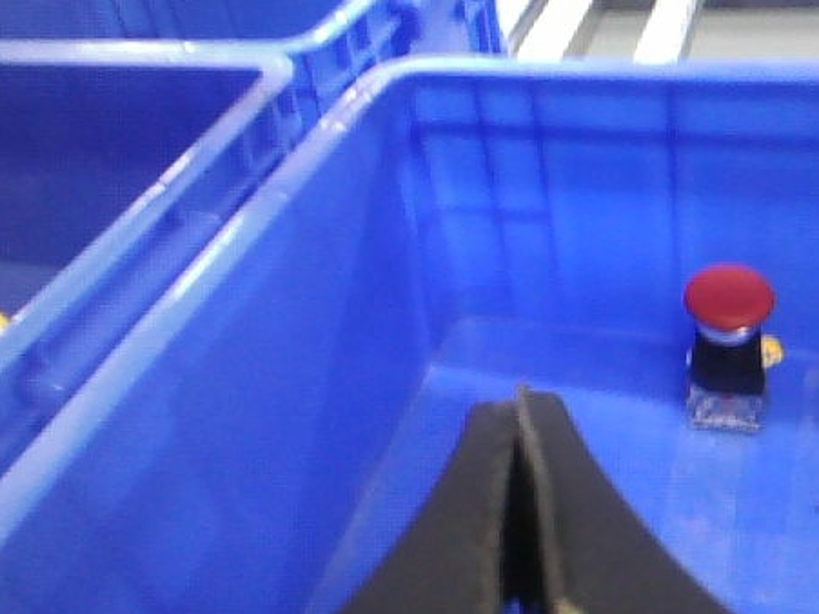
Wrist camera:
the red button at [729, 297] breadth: 4 cm
